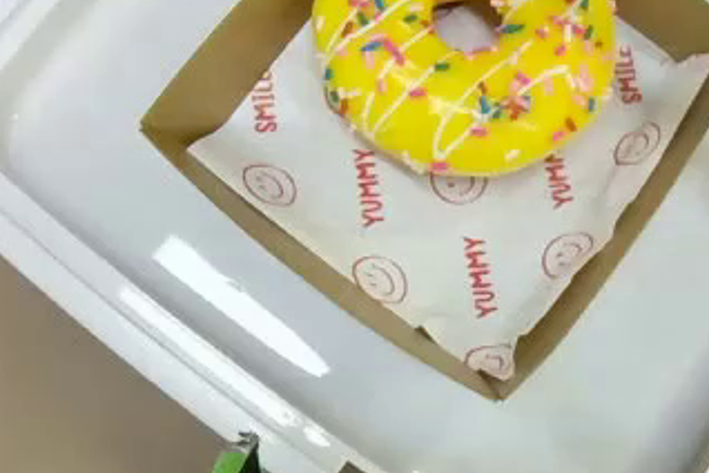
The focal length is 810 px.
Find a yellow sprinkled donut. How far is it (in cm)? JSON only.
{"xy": [487, 110], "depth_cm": 22.5}
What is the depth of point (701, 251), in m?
0.262
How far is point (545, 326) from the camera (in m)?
0.224
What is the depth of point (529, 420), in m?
0.244
